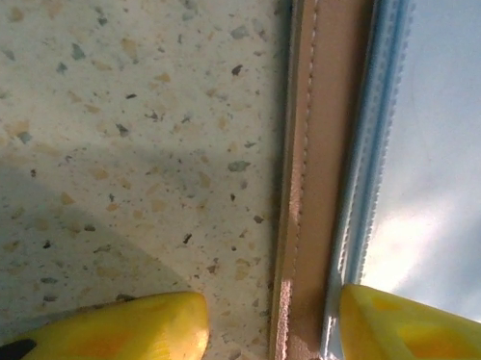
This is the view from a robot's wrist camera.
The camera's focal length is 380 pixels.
Operator: wrist cam says up or down from the tool axis for the card holder located at (314, 128)?
Robot: Up in the wrist-cam view.
Operator: Lateral shift needed to align the end effector with the card holder located at (314, 128) (cm)? No need to be exact.
Robot: Best guess: 1 centimetre to the right.
Operator: distance camera the card holder located at (314, 128)
Answer in cm. No need to be exact.
Robot: It's about 8 centimetres away.
